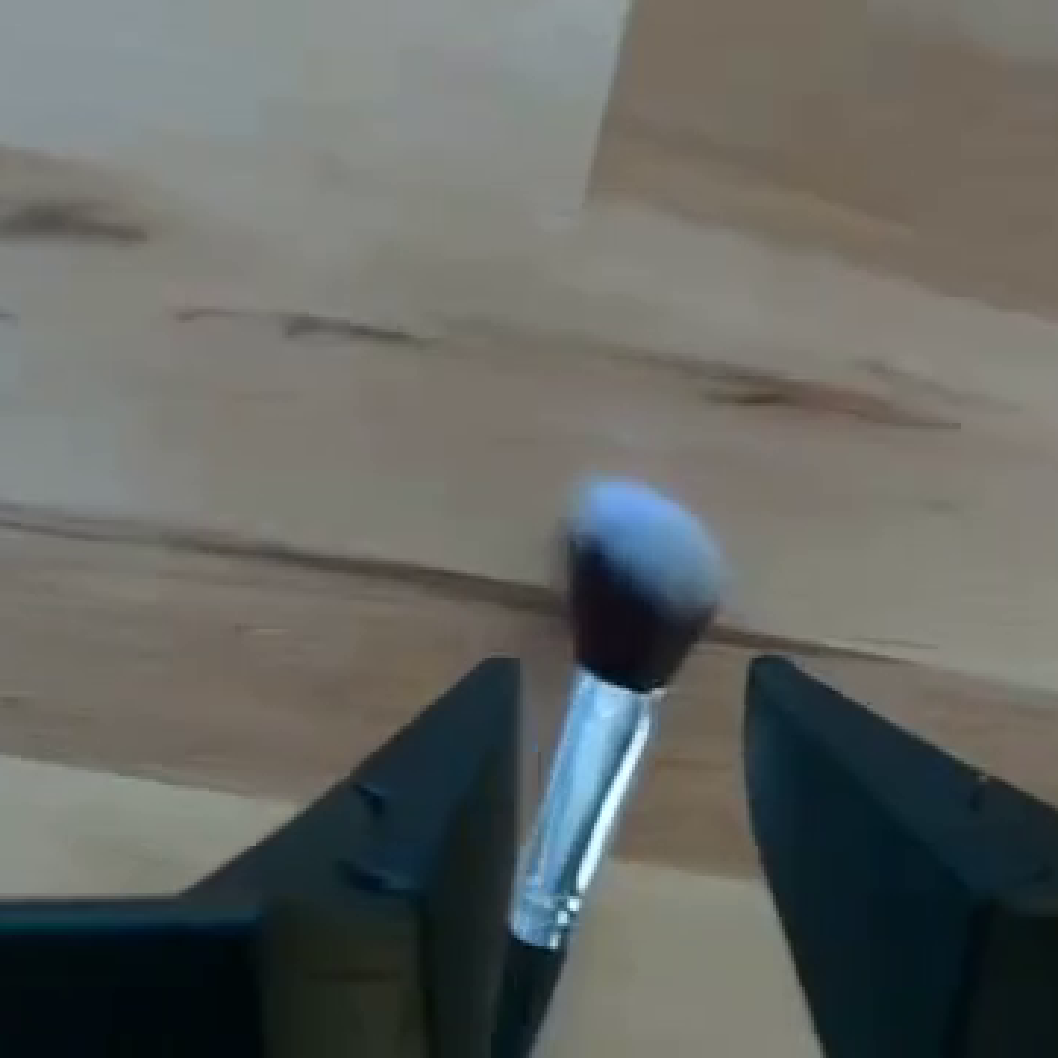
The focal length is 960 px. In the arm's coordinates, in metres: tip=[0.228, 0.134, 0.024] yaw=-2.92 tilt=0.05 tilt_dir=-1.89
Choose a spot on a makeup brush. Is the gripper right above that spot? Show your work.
Makeup brush: pixel (645, 553)
Where the gripper would land: (621, 583)
Offset right in the image ≈ 0.004 m
Offset up in the image ≈ 0.004 m
Image right, in the arm's axes = (cos(yaw), sin(yaw)) = (cos(-2.92), sin(-2.92)) = (-0.976, -0.220)
Image up, in the arm's axes = (-sin(yaw), cos(yaw)) = (0.220, -0.976)
Move = offset right · image right + offset up · image up = 0.004 · (-0.976, -0.220) + 0.004 · (0.220, -0.976) = (-0.003, -0.005) m
Target = tip + move = (0.228, 0.134) + (-0.003, -0.005) = (0.225, 0.129) m
Length of the move = √((-0.003)² + (-0.005)²) = 0.006 m
Lined up (within 0.02 m)? 0.006 < 0.02, so yes
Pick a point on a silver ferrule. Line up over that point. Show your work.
Silver ferrule: pixel (612, 709)
Where the gripper would land: (621, 583)
Offset right in the image ≈ -0.001 m
Offset up in the image ≈ -0.019 m
Image right, in the arm's axes = (cos(yaw), sin(yaw)) = (cos(-2.92), sin(-2.92)) = (-0.976, -0.220)
Image up, in the arm's axes = (-sin(yaw), cos(yaw)) = (0.220, -0.976)
Move = offset right · image right + offset up · image up = -0.001 · (-0.976, -0.220) + (-0.019) · (0.220, -0.976) = (-0.003, 0.019) m
Target = tip + move = (0.228, 0.134) + (-0.003, 0.019) = (0.225, 0.153) m
Length of the move = √((-0.003)² + 0.019²) = 0.019 m
Already lined up (within 0.02 m)? 0.019 < 0.02, so yes
